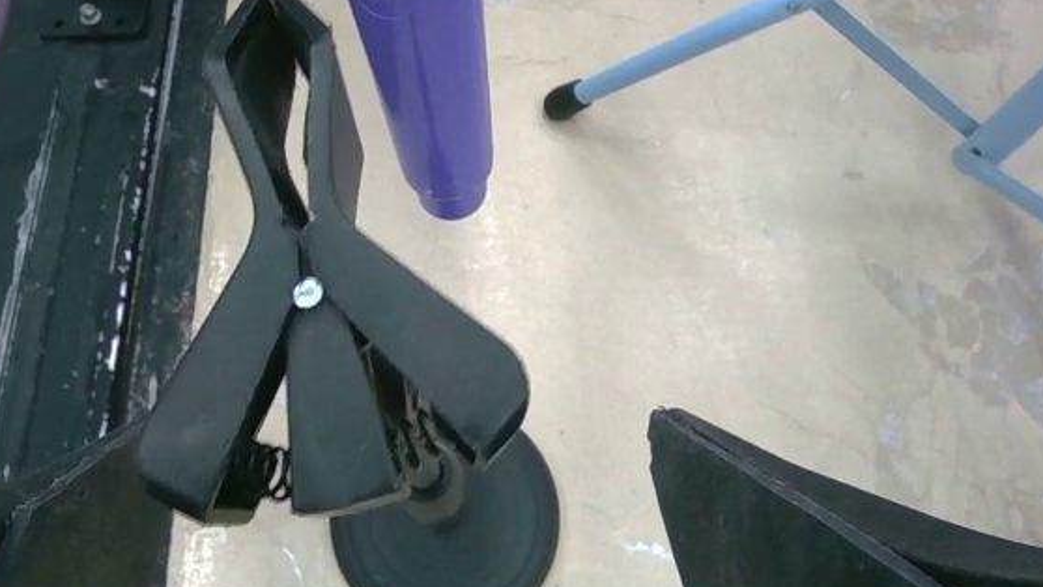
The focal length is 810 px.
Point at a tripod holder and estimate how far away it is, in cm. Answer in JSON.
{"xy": [331, 324], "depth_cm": 10.9}
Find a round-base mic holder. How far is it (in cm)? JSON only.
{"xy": [447, 576], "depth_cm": 36.9}
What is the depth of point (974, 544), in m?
0.078
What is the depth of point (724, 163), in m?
0.462
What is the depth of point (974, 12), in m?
0.494
